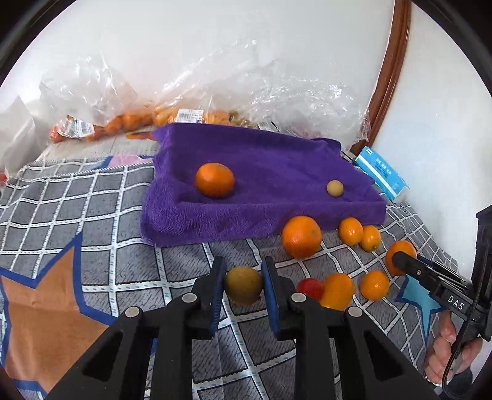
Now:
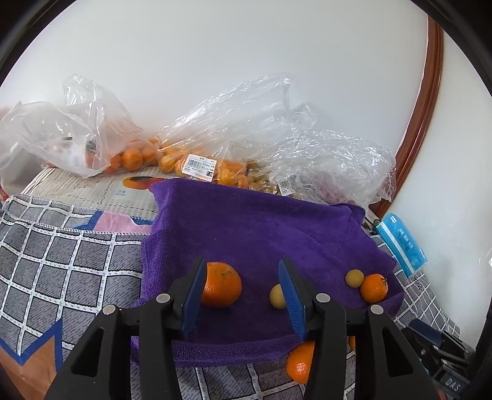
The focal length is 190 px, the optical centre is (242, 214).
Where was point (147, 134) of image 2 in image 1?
[141, 100]
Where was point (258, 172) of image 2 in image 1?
[239, 117]
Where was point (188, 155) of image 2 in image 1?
[178, 110]
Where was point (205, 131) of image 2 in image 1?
[191, 89]
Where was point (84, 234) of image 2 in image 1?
[99, 172]
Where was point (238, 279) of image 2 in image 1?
[231, 173]
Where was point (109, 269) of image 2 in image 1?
[125, 186]
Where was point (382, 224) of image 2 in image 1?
[360, 157]
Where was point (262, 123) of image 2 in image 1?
[238, 78]
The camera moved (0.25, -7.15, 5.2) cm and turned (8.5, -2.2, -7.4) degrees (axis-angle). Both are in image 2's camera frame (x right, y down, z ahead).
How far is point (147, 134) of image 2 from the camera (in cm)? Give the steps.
Match in image 1: (141, 100)
Lens distortion: too large to triangulate
Estimated depth ≈ 32.3 cm
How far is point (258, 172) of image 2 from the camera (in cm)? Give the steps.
Match in image 1: (239, 117)
Lens distortion: too large to triangulate
Estimated depth ≈ 34.0 cm
